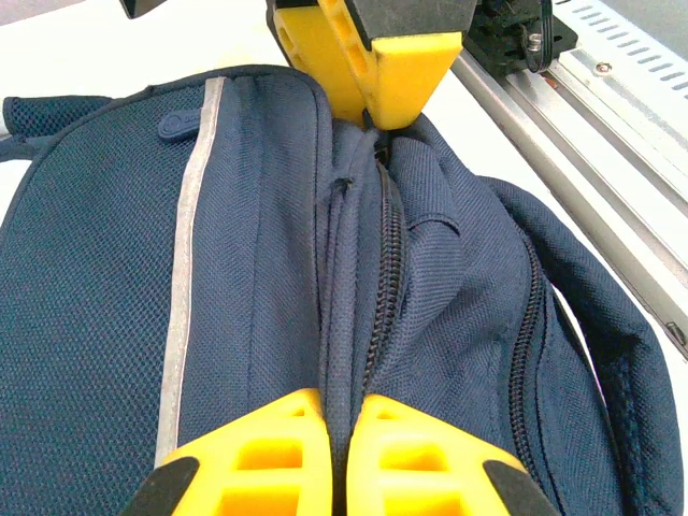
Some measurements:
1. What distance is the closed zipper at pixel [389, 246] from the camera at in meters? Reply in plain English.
I'd say 0.098 m.
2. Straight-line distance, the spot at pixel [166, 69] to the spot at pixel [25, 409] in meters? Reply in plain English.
Around 0.346 m.
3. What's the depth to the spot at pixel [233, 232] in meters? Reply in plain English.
It's about 0.127 m away.
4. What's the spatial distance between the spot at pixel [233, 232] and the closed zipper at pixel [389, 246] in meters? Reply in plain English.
Close to 0.052 m.
